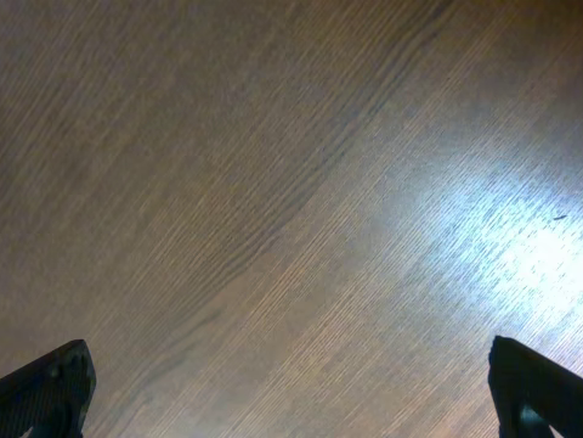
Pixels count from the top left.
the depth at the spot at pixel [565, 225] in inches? 12.3 inches
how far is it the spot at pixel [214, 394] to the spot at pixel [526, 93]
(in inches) 13.3 inches
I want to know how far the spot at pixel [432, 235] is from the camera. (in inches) 12.1 inches
